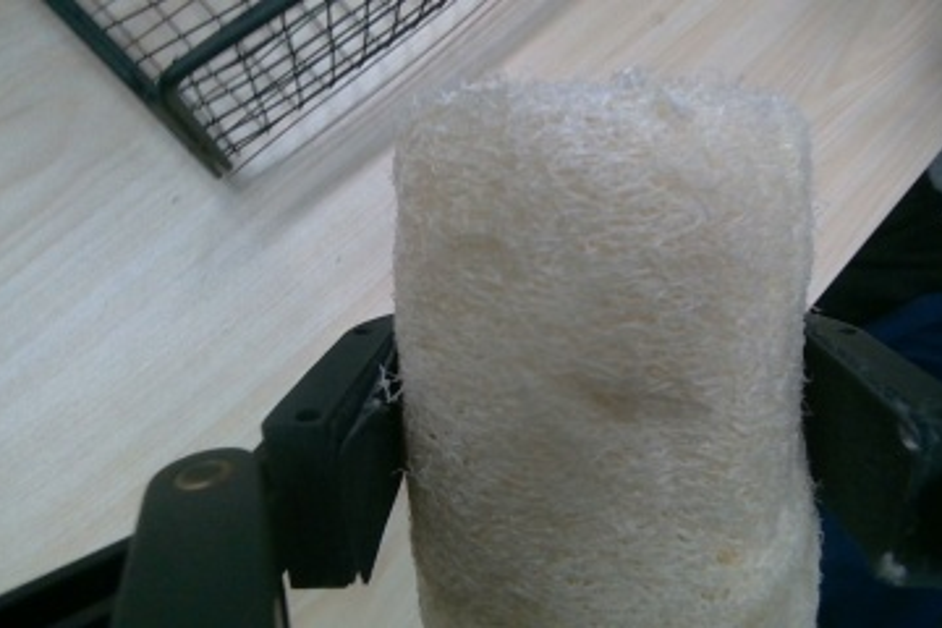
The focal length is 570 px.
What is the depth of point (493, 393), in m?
0.07
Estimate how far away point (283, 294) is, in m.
0.20
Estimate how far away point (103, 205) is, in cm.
18.3
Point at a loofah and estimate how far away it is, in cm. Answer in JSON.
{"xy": [603, 242], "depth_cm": 6.5}
